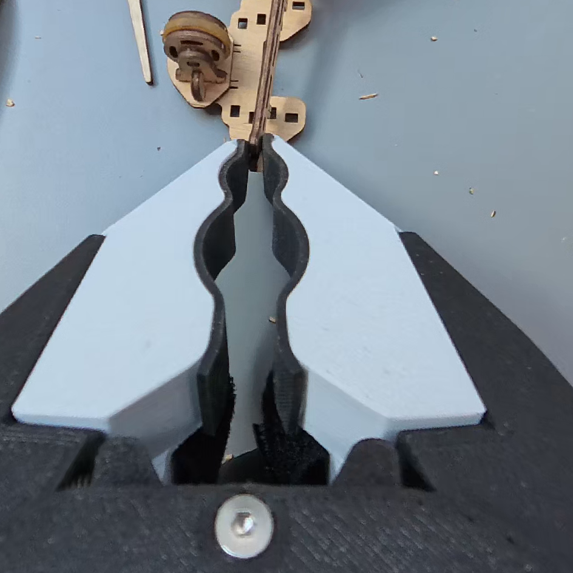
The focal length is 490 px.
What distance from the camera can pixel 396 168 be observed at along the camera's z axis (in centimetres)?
16.1

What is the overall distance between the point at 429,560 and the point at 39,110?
16.9cm

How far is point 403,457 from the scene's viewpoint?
0.07 meters

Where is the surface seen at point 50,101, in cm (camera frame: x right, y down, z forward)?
(-8.4, -6.6, 15.9)

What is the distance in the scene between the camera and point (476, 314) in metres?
0.08

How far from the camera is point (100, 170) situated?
159mm

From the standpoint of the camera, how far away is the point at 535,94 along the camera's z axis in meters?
0.16

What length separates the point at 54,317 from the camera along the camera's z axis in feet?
0.26

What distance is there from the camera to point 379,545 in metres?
0.06

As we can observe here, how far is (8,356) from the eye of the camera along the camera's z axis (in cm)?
7.4

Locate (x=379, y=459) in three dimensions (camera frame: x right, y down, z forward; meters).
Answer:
(0.011, 0.020, 0.065)

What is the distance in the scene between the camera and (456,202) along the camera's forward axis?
16.2cm

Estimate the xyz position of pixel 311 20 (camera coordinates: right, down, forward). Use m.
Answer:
(0.009, -0.094, 0.156)
